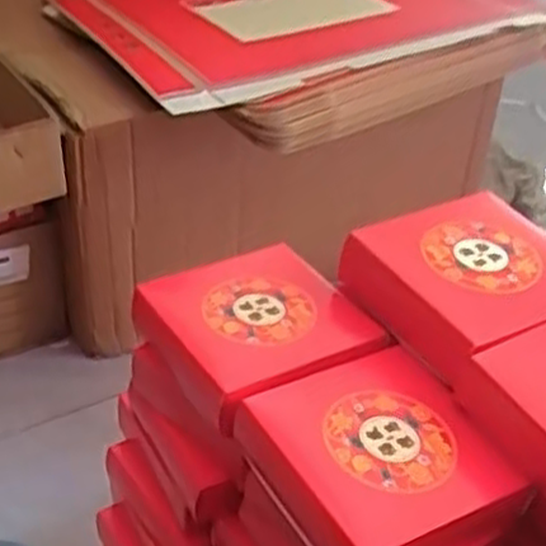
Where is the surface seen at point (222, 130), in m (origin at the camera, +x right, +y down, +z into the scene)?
(-0.059, -0.162, 0.995)

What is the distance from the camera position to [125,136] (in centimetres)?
98.4

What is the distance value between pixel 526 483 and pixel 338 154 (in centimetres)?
66.5

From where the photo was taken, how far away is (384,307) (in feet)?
1.93

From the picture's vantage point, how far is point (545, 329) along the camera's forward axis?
542mm

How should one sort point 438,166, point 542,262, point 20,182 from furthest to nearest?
point 438,166, point 20,182, point 542,262

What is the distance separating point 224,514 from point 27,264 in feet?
2.06

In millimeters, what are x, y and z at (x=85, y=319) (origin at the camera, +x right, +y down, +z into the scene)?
(-264, 65, 1176)

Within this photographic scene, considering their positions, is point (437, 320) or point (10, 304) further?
point (10, 304)

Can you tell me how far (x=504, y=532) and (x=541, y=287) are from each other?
0.16 m

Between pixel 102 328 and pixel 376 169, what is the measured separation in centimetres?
44.1

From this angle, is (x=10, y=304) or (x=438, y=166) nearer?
(x=10, y=304)

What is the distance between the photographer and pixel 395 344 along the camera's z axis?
1.926 ft

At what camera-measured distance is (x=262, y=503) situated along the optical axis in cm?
56.6

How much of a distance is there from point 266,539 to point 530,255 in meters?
0.27

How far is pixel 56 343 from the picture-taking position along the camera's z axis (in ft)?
3.90

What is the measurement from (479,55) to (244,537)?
0.76 m

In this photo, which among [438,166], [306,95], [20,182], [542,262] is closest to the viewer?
[542,262]

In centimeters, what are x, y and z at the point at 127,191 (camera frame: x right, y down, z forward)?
(-18.2, -10.1, 105.8)

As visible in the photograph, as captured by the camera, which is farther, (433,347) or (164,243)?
(164,243)

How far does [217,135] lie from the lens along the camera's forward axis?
1.00 meters

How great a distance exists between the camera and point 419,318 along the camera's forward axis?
1.840ft

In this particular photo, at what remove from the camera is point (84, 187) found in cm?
102.9
